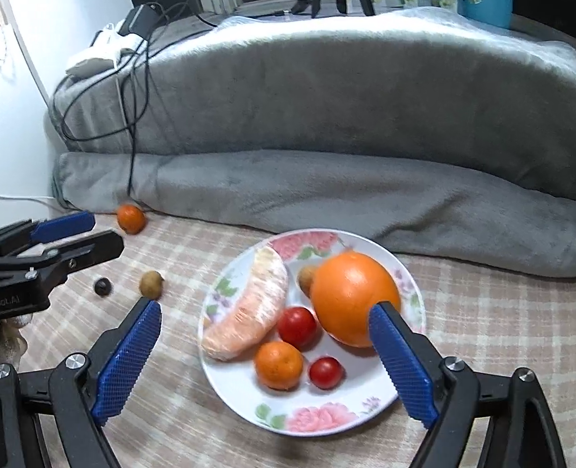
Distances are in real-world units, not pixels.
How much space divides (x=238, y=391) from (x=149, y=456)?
110 millimetres

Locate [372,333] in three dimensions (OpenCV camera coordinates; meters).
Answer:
(0.036, 0.041, 0.113)

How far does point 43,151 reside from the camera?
38.0 cm

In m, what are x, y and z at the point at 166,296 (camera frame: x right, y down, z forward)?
(-0.129, 0.068, 0.286)

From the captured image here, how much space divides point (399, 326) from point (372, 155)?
0.707 feet

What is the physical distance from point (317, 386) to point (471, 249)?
189mm

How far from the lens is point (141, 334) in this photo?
0.089 m

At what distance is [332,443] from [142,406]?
0.167 m

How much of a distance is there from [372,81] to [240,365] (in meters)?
0.259

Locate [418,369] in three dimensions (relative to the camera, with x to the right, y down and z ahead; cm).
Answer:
(4.0, 4.1, 7.4)

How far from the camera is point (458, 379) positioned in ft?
0.214

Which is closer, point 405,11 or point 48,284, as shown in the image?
point 48,284

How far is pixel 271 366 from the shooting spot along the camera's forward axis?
19.0cm

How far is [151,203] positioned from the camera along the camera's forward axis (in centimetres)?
36.2

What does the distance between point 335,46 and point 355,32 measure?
0.072 feet

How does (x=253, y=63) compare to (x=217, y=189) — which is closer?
(x=253, y=63)

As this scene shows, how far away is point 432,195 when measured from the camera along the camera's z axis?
0.797 ft

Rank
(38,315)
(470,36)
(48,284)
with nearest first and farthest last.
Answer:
1. (48,284)
2. (470,36)
3. (38,315)

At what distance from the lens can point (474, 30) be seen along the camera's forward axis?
0.183 m

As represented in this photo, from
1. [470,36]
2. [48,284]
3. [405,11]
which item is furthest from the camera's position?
[405,11]

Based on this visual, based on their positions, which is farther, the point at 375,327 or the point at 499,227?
the point at 499,227

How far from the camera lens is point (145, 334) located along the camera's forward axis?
0.304 feet

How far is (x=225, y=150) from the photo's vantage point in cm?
32.9
